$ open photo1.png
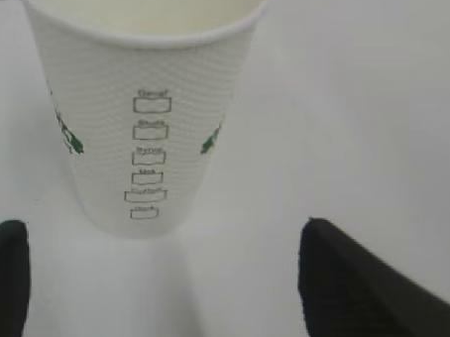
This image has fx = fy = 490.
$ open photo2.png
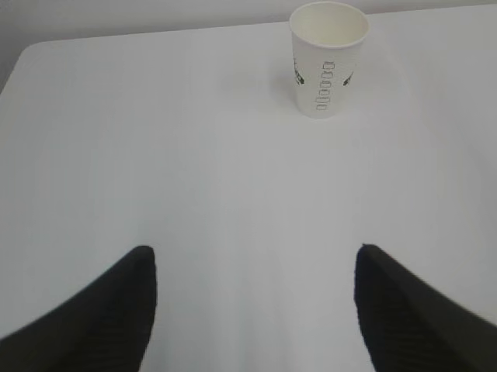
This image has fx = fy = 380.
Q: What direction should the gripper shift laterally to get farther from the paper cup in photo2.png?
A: left
